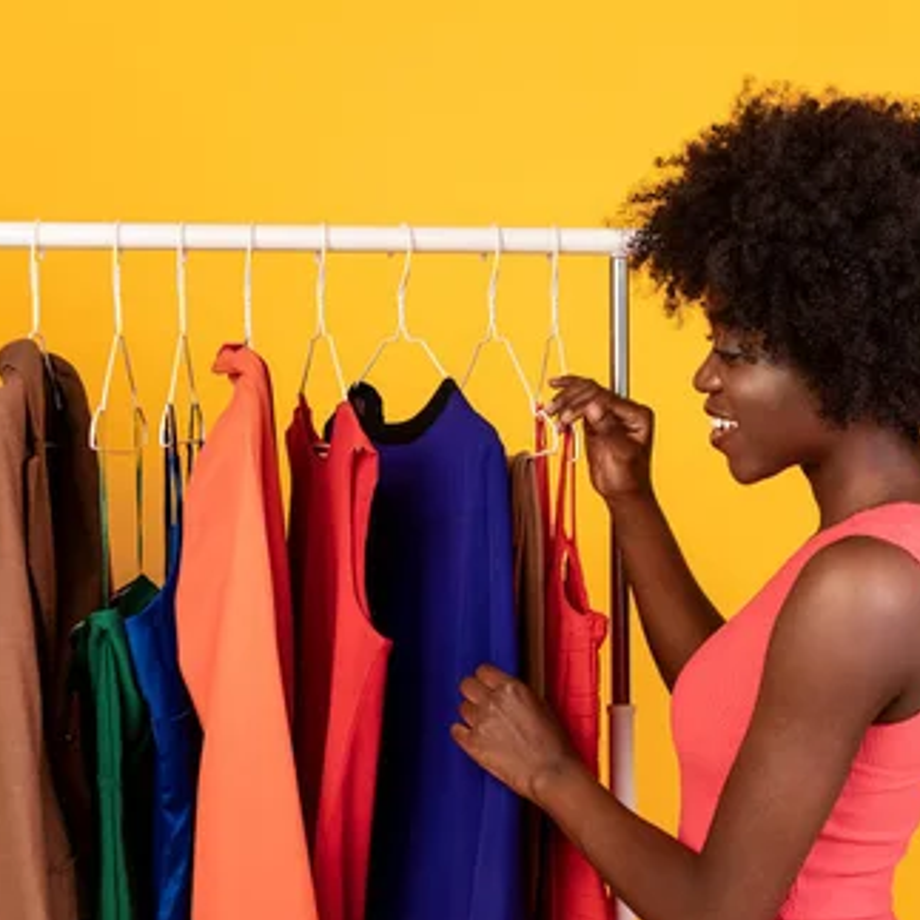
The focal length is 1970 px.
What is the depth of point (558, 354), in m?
2.424
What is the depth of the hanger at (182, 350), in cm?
228.7
